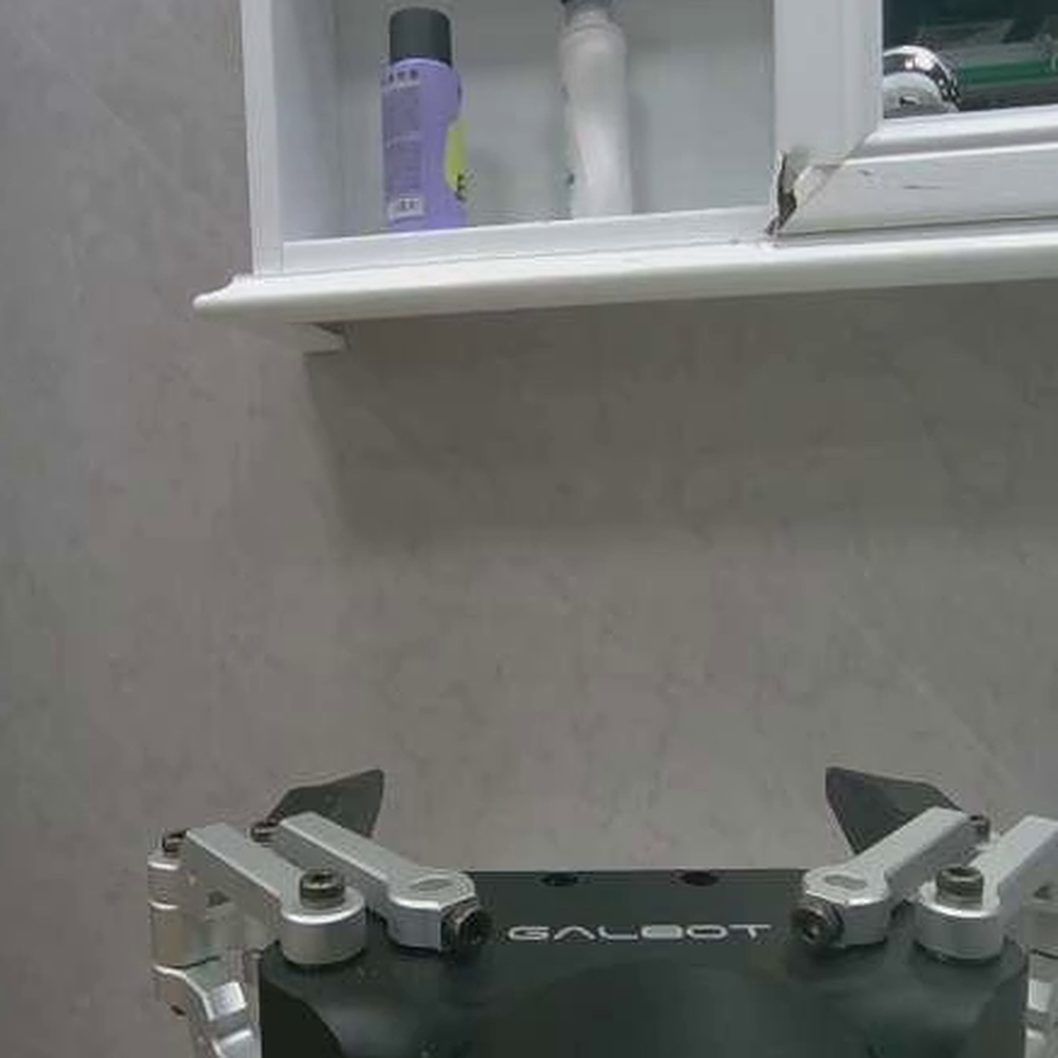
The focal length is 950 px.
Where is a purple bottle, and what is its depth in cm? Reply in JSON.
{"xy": [422, 90], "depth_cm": 48.6}
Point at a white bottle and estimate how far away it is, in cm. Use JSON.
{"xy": [594, 49], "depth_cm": 51.0}
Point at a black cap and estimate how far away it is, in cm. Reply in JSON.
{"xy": [417, 30], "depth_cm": 48.7}
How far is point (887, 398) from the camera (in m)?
0.542
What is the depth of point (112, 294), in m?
0.613
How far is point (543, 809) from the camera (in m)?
0.599
